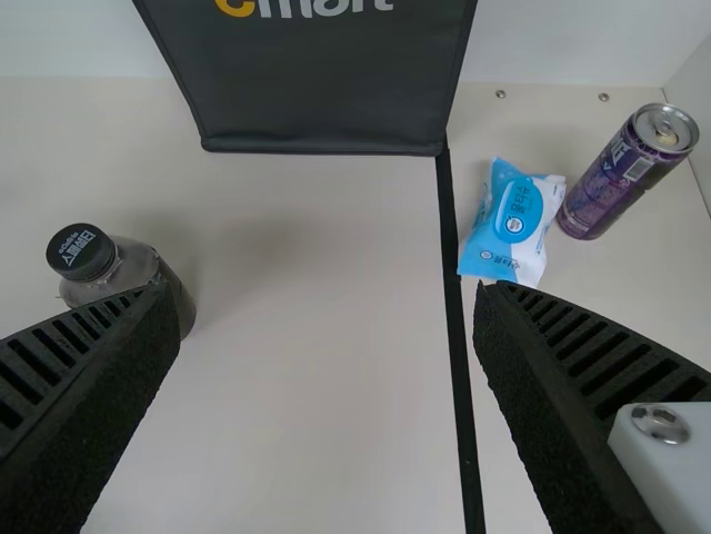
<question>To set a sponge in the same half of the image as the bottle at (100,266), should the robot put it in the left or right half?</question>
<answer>left</answer>
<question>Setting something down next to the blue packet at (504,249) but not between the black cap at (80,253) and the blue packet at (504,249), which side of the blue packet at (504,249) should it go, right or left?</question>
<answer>right</answer>
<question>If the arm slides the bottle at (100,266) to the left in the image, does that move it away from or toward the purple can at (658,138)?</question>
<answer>away from</answer>
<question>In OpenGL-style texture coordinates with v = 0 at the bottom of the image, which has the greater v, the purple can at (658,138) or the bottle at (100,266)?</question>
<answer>the purple can</answer>
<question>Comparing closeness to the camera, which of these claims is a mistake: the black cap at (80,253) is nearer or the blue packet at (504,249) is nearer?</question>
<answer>the blue packet is nearer</answer>
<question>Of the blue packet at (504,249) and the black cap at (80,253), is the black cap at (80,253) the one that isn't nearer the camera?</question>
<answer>no</answer>
